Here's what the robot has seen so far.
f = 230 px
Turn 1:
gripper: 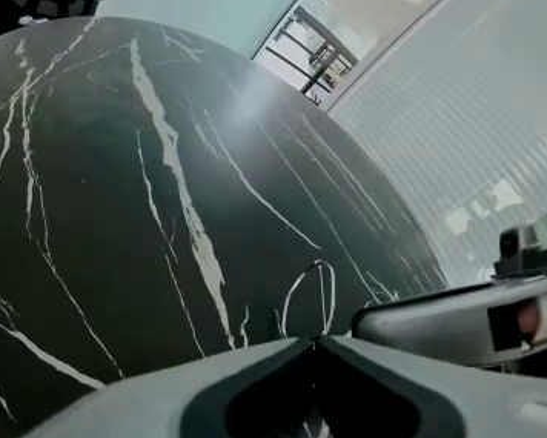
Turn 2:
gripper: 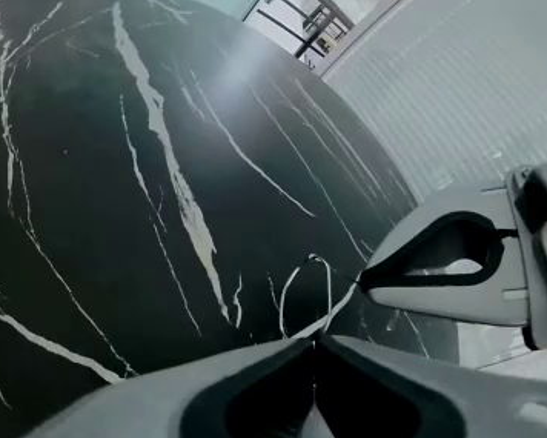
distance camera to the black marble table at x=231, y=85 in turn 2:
260 mm.
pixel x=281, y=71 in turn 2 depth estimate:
395 mm.
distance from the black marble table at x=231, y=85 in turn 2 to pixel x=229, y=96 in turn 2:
27 mm.
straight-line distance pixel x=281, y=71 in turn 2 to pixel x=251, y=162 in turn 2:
292 mm.
